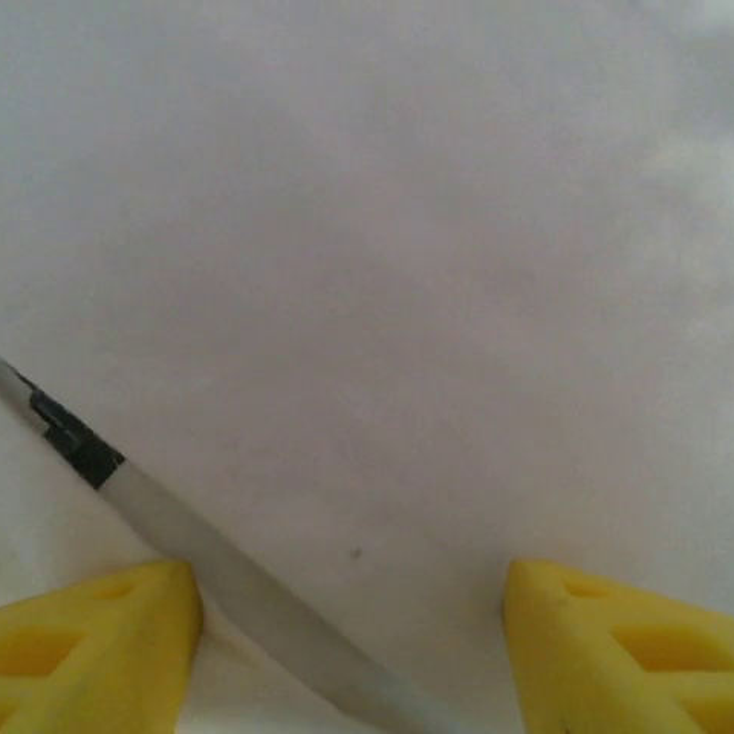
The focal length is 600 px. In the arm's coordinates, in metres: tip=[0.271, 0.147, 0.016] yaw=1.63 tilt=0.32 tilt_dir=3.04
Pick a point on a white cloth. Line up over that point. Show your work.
White cloth: pixel (445, 291)
Where the gripper would land: (345, 578)
Gap right in the image ≈ 0.016 m
Gap up in the image ≈ 0.045 m
Image right, in the arm's axes = (cos(yaw), sin(yaw)) = (cos(1.63), sin(1.63)) = (-0.059, 0.998)
Image up, in the arm's axes = (-sin(yaw), cos(yaw)) = (-0.998, -0.059)
Move = gap right × image right + gap up × image up = 0.016 × (-0.059, 0.998) + 0.045 × (-0.998, -0.059) = (-0.046, 0.013) m
New position = tip + move = (0.271, 0.147) + (-0.046, 0.013) = (0.225, 0.160) m
Distance to move = √((-0.046)² + 0.013²) = 0.048 m
Lined up already (within 0.02 m)? 0.048 ≥ 0.02, so no
